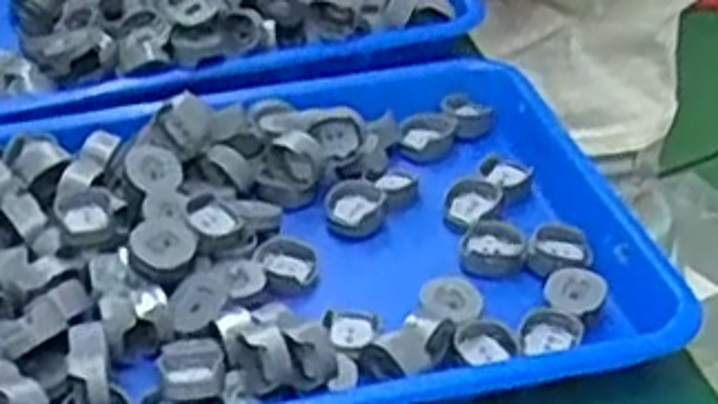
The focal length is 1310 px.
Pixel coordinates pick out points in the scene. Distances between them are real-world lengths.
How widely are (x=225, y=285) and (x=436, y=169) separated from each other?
0.15 metres

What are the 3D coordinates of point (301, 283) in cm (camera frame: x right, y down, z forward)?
(-2.5, 3.5, 56.7)

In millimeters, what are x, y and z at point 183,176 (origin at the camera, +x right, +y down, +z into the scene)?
(-82, -12, 609)

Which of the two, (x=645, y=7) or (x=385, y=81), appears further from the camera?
(x=645, y=7)

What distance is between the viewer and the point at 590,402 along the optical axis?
1.710 feet

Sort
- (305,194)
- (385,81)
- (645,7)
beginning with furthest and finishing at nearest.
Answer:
(645,7), (385,81), (305,194)

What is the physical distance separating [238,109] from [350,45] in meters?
0.10

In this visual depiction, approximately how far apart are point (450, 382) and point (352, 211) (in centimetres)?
13.1

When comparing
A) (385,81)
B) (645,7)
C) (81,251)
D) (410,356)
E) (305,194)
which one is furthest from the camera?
(645,7)

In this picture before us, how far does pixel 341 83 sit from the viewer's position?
0.70 meters

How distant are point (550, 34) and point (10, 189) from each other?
0.48 m

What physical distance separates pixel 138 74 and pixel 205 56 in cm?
3.6

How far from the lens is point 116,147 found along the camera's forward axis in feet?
2.04

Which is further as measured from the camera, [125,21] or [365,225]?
[125,21]

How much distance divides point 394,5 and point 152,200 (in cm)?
22.8

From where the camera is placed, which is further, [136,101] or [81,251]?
[136,101]

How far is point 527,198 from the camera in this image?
2.057ft

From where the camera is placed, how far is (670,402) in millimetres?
516

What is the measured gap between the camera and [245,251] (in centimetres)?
57.2

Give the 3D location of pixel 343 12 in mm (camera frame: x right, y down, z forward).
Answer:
(-8, -103, 716)

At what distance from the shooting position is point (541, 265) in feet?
1.88

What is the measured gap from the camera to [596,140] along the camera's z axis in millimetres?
999

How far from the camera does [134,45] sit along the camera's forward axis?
0.70 meters
